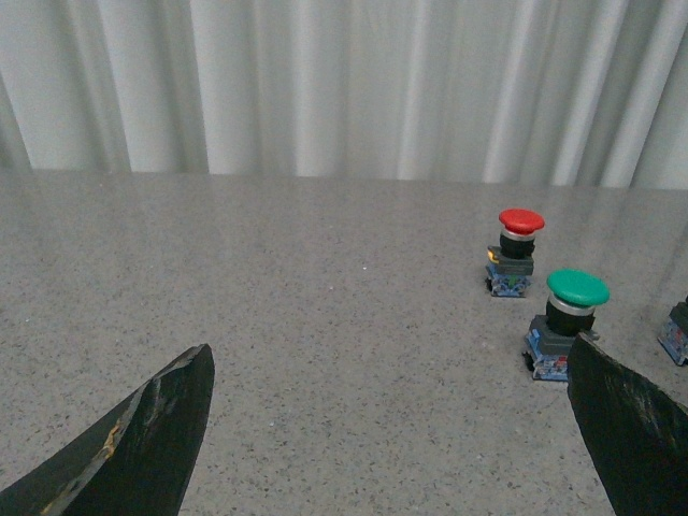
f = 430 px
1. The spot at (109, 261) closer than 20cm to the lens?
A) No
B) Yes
A
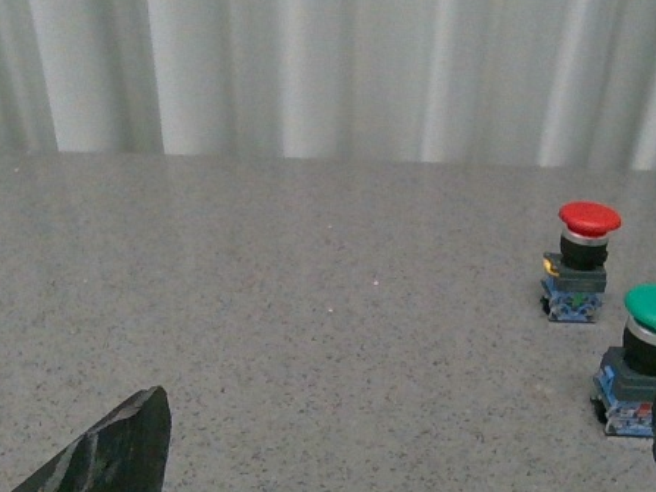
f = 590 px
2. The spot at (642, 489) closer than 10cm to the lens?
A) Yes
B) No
B
